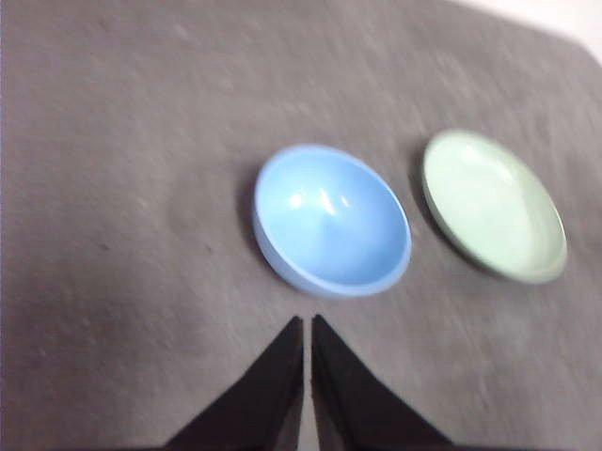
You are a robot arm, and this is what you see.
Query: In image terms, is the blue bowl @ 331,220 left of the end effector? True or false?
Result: False
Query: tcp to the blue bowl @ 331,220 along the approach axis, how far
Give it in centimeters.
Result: About 26.2 cm
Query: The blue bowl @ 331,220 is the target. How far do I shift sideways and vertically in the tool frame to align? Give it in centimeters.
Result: Right: 2.0 cm, then down: 6.1 cm
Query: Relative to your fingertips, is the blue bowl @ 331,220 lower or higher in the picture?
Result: Higher
